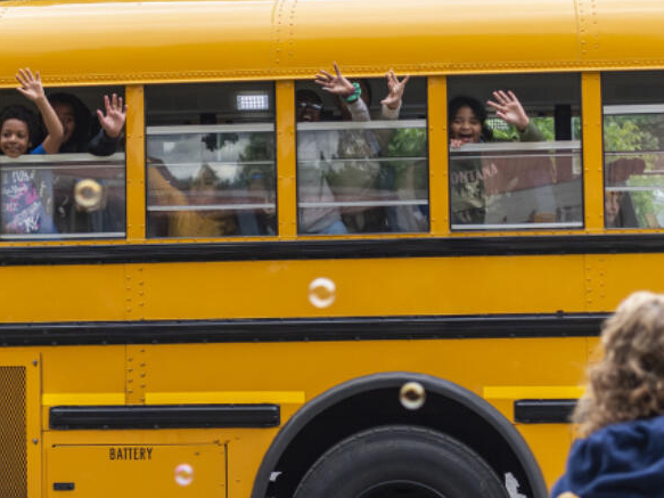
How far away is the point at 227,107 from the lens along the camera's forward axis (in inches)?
237

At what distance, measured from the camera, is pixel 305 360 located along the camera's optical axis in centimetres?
588

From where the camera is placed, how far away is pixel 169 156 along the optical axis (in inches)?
237

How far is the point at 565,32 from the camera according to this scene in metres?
5.88

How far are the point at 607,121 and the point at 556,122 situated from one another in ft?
0.70

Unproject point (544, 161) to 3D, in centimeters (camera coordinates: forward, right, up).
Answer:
(590, 89, 37)

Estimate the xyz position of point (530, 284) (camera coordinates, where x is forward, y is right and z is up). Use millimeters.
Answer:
(5818, 819, -146)

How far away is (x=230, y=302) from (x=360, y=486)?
93cm

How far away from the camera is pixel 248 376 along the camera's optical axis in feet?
19.4

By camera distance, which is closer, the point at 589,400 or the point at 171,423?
the point at 589,400

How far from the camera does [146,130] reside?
19.7 ft

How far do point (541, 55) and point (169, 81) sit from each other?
158 cm

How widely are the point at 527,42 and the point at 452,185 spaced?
26.7 inches

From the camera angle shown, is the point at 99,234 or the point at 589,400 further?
the point at 99,234

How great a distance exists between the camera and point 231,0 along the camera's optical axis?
6.19 metres

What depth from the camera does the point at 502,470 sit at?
599 centimetres

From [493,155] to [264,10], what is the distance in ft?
3.83

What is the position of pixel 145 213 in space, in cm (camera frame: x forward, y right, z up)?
(599, -79, 15)

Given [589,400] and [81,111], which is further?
[81,111]

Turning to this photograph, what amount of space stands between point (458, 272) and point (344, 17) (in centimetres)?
119

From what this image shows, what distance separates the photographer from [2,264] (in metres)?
6.00
